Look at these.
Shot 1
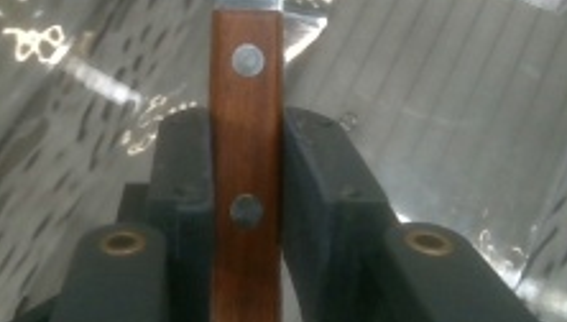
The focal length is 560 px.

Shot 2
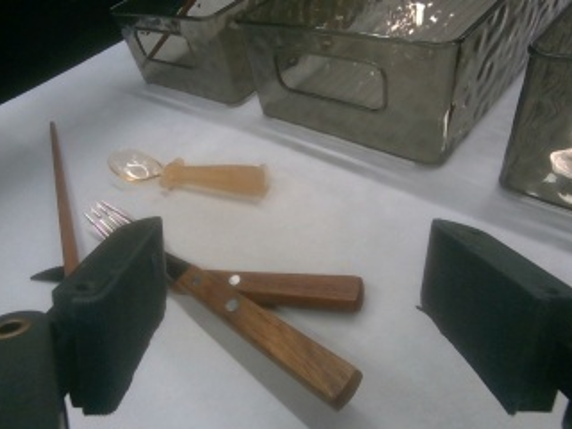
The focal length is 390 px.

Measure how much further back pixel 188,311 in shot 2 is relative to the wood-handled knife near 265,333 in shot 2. The distance from the camera to pixel 188,311 in shot 2 exceeds that to the wood-handled knife near 265,333 in shot 2 by 4.2 cm.
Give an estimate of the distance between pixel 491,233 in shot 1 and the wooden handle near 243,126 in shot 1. The estimated distance from the wooden handle near 243,126 in shot 1 to pixel 491,233 in shot 1 is 15.1 cm.
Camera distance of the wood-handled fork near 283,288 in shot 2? The wood-handled fork near 283,288 in shot 2 lies at roughly 18.7 cm from the camera.
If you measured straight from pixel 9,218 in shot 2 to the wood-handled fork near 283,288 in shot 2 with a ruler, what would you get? In the real scene, pixel 9,218 in shot 2 and the wood-handled fork near 283,288 in shot 2 are separated by 23.5 cm, point to point.
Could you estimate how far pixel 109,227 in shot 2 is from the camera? The estimated depth of pixel 109,227 in shot 2 from the camera is 25.6 cm.
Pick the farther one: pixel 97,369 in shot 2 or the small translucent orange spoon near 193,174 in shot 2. Depth comparison of pixel 97,369 in shot 2 and the small translucent orange spoon near 193,174 in shot 2: the farther is the small translucent orange spoon near 193,174 in shot 2.
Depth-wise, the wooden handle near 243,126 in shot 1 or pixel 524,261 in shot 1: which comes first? Between the wooden handle near 243,126 in shot 1 and pixel 524,261 in shot 1, the one that comes first in depth is the wooden handle near 243,126 in shot 1.
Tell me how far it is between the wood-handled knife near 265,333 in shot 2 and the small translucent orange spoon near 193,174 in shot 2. Going straight from the wood-handled knife near 265,333 in shot 2 to the small translucent orange spoon near 193,174 in shot 2 covers 14.5 cm.
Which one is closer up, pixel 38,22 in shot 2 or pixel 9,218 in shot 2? Depth-wise, of pixel 38,22 in shot 2 and pixel 9,218 in shot 2, the nearer is pixel 9,218 in shot 2.
